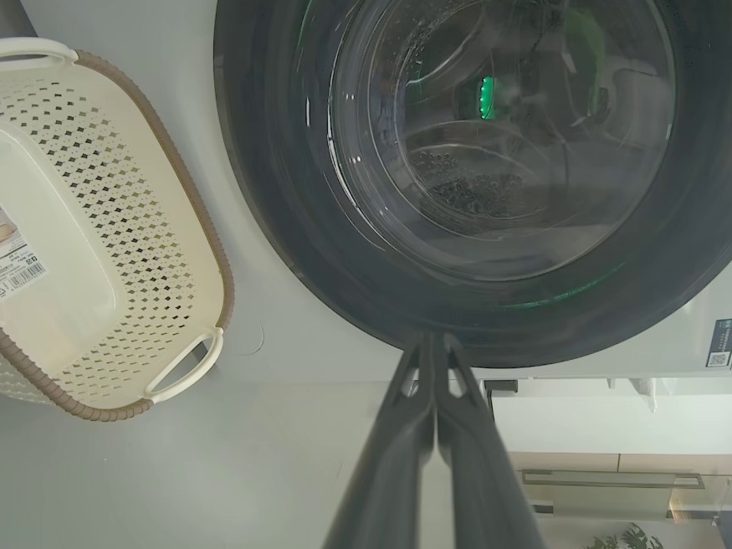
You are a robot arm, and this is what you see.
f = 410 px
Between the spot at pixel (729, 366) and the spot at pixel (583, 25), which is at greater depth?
the spot at pixel (729, 366)

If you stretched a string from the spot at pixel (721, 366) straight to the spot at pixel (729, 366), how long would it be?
around 0.9 cm

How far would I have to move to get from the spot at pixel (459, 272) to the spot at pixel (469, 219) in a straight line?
around 5.7 cm

